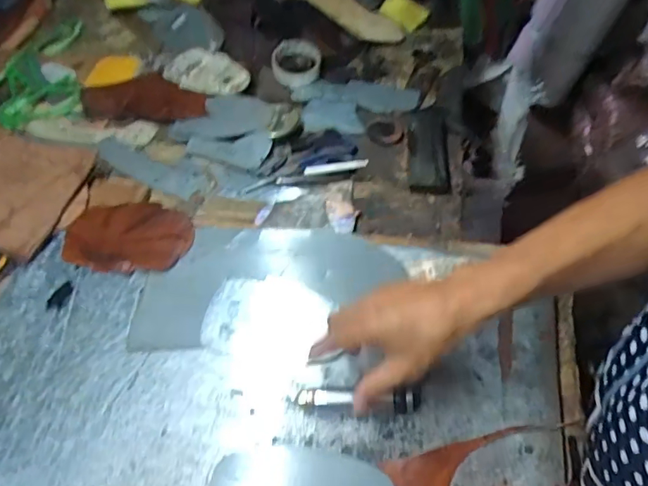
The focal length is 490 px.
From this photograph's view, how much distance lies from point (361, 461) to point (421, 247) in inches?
9.49

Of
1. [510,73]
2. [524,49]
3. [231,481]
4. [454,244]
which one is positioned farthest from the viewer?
[524,49]

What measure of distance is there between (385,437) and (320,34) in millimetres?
756

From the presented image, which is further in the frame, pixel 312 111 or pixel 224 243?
pixel 312 111

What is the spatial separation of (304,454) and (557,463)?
22.1cm

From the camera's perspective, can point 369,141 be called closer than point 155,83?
Yes

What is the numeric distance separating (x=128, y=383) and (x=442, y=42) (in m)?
0.785

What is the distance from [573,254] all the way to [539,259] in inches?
1.01

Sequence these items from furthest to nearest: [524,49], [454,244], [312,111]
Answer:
1. [524,49]
2. [312,111]
3. [454,244]

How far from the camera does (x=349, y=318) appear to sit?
0.426 m

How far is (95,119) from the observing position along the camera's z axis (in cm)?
80.3

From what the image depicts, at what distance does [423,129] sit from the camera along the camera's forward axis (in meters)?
0.732

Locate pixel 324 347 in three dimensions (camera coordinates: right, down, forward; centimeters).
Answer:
(0.0, 9.2, 43.8)

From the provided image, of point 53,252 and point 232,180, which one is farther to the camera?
point 232,180

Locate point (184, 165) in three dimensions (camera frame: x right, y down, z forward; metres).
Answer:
(-0.207, -0.115, 0.733)

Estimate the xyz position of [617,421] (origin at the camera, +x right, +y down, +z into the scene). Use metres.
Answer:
(0.201, 0.122, 0.338)

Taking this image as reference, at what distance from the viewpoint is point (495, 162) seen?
1.043 m

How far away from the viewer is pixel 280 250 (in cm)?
58.3

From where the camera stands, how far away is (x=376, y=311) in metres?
0.422

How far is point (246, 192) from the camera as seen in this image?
27.51 inches

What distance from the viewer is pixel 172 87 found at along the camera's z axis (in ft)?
2.735

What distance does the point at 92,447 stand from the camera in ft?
1.553

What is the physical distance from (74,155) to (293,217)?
31.5 centimetres
